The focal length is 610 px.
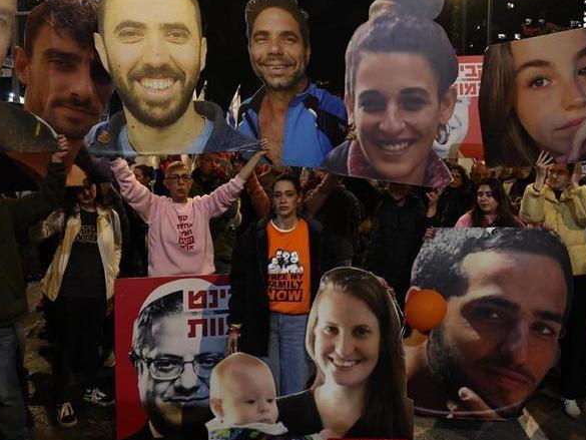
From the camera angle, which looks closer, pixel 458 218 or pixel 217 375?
pixel 217 375

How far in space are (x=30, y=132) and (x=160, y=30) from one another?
1.10 m

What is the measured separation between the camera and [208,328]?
15.2 ft

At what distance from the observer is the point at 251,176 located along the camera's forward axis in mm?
5329

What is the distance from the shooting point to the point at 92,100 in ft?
13.9

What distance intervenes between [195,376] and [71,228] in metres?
2.12

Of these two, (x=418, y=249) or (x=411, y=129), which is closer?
(x=411, y=129)

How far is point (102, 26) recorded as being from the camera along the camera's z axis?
4.10m

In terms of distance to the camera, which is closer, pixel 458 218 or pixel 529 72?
pixel 529 72

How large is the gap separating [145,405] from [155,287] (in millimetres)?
952

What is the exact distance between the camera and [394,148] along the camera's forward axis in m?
4.01

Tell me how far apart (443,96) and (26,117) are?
278 cm

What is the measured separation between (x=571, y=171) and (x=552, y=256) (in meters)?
1.96

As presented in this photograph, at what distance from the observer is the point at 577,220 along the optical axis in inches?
227

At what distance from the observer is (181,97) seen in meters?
4.18

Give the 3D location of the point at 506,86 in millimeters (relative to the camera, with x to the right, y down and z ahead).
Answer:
(1456, -908, 4042)

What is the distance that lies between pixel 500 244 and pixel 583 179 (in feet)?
11.3

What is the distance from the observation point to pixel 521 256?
4.08 meters

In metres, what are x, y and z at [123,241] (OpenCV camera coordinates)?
(-1.69, 0.21, 6.20)

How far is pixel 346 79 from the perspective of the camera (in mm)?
4143

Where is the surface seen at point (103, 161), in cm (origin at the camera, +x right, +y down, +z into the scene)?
(-159, -49, 523)
